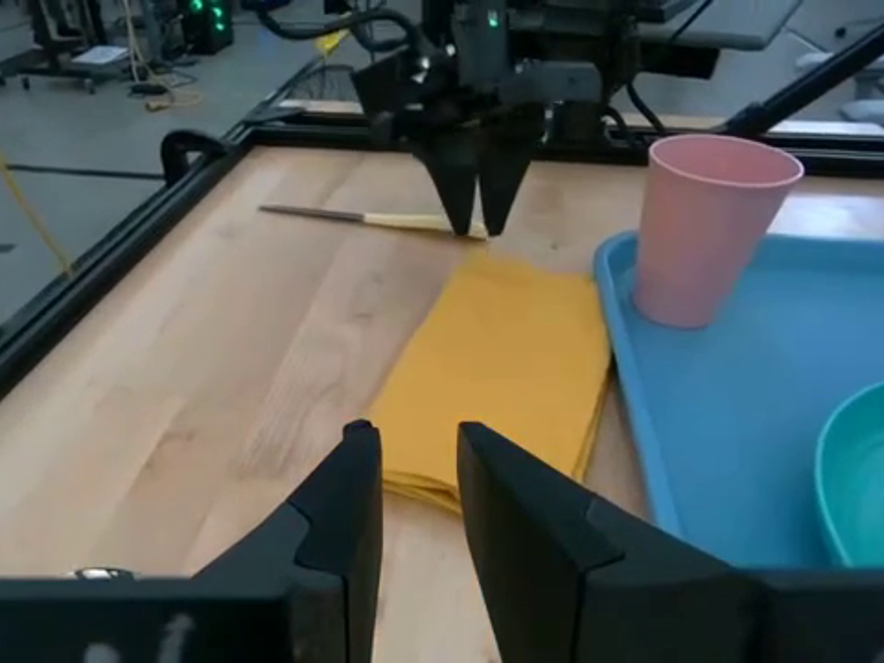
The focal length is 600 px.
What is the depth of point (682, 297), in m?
0.384
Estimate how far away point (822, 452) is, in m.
0.278
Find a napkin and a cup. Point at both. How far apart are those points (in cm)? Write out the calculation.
Napkin: at (507, 356), depth ~ 36.4 cm
Cup: at (704, 251), depth ~ 35.7 cm
Gap across the image ~ 13.4 cm
Depth gap = 36.4 - 35.7 = 0.7 cm
Total distance = sqrt(gap across the image**2 + depth gap**2) = sqrt(13.4**2 + 0.7**2) = 13.4 cm
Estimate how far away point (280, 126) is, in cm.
70.0
